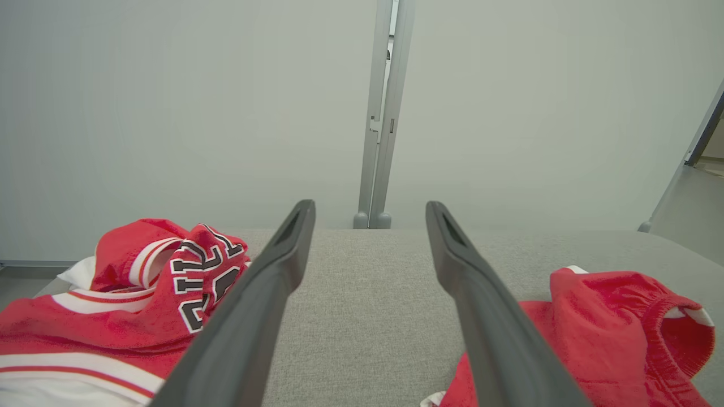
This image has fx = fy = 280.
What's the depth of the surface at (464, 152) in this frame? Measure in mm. Approximately 729 millimetres
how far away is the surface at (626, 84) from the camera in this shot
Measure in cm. Approximately 70.5 centimetres
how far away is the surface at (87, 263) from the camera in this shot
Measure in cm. Approximately 26.7 centimetres
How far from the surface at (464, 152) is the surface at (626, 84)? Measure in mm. Approximately 474 millimetres
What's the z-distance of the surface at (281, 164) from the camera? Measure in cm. Approximately 68.0 centimetres
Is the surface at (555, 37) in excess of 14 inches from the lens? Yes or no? Yes
